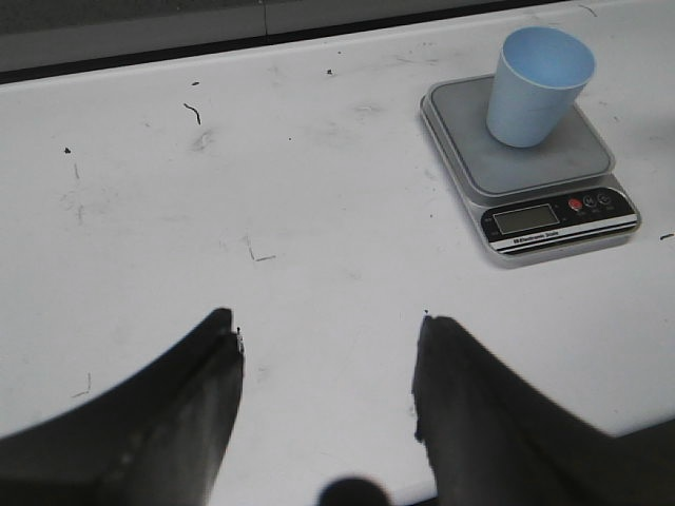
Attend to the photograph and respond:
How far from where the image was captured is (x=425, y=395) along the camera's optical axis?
0.114 m

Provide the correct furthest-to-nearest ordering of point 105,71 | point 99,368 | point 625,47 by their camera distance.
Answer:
point 625,47, point 105,71, point 99,368

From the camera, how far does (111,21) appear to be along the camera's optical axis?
534 millimetres

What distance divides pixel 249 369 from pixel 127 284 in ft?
0.418

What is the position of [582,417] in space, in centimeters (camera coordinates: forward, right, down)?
(37.4, 17.5, 13.5)

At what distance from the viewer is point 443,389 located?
0.104 m

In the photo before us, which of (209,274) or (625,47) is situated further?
(625,47)

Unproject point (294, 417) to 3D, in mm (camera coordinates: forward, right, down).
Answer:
(375, -31, 136)

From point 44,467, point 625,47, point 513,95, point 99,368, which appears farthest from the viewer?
point 625,47

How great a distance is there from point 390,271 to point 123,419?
378 mm

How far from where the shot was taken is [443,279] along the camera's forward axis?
0.440m

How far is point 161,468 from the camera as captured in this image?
0.074 meters

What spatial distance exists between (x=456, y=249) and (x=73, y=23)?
439mm

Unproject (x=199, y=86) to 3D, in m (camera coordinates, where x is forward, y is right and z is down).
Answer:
(0.559, -0.149, -0.153)

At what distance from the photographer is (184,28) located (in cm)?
56.6

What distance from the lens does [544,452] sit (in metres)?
0.070

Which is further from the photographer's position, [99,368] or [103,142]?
[103,142]

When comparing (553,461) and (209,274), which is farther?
(209,274)

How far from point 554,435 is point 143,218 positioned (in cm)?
44.2

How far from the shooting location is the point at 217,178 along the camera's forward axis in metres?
0.492

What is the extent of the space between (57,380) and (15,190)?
19.4 centimetres

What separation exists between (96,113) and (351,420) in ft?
1.295

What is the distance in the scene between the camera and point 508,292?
1.432ft
